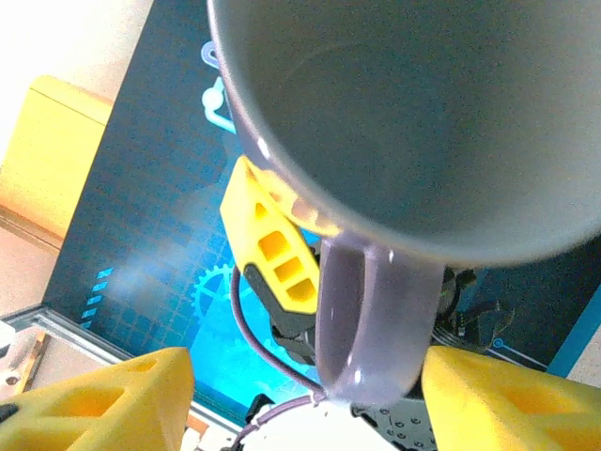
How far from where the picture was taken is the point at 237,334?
72.0 centimetres

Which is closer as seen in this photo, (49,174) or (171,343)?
(171,343)

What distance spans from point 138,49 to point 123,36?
1156 mm

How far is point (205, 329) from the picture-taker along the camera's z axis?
728mm

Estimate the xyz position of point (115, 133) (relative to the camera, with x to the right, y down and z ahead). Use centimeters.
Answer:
(-36.2, -18.6, 71.0)

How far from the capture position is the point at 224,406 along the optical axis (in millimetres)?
739

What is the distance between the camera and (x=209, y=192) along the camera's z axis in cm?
69.4

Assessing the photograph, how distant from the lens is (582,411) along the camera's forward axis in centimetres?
6.1

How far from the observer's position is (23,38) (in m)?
1.671

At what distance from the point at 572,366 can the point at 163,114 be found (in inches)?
32.70

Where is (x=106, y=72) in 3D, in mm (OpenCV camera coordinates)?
(-879, -704, 1638)

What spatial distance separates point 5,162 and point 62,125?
33.8 cm

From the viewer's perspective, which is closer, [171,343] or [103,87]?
[171,343]

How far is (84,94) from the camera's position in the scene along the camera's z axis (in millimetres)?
1601

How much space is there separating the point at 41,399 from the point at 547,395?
0.306ft

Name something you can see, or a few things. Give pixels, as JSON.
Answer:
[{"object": "handle", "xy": [376, 319]}]

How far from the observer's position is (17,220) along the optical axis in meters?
1.669

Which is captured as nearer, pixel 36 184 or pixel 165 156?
pixel 165 156
